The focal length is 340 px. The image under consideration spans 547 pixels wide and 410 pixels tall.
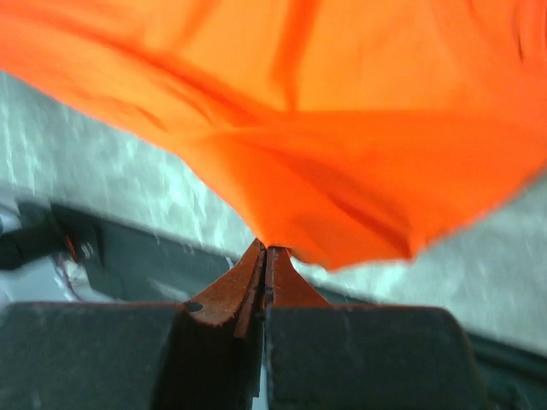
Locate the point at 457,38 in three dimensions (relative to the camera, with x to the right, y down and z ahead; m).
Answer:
(0.099, -0.093, 0.186)

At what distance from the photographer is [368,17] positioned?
0.20 meters

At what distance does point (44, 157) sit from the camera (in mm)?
459

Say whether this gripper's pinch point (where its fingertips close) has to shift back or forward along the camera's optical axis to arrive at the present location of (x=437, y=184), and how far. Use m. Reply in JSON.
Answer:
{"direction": "forward", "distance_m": 0.063}

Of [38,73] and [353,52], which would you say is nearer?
[353,52]

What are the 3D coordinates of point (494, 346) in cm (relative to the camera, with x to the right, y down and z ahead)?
(15.1, 10.1, 23.5)

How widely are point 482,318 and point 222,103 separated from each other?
0.25m

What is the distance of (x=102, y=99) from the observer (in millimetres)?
305

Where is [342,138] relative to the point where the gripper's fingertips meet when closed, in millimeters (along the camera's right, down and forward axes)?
(48, -63, 82)

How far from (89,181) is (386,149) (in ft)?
1.22

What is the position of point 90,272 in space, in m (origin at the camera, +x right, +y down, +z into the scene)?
(-0.275, 0.100, 0.482)

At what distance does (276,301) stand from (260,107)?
7.78 inches

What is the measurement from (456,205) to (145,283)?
0.36m

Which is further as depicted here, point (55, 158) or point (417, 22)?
point (55, 158)

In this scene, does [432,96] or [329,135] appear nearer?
[432,96]

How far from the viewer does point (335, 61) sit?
0.724 feet

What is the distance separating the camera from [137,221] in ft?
1.31

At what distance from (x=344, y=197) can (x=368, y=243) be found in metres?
0.03

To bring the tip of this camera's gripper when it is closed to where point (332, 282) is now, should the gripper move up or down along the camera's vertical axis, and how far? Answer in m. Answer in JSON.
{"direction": "down", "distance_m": 0.049}

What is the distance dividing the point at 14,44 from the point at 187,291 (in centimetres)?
30.5

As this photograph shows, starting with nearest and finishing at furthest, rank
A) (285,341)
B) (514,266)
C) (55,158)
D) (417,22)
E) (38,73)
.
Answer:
1. (285,341)
2. (417,22)
3. (514,266)
4. (38,73)
5. (55,158)

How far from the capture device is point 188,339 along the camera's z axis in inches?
1.53

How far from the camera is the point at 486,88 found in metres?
0.19

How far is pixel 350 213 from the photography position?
224 millimetres

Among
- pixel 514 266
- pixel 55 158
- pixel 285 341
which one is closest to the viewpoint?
pixel 285 341

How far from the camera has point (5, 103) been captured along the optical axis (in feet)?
1.52

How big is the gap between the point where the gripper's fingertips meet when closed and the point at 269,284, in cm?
5.7
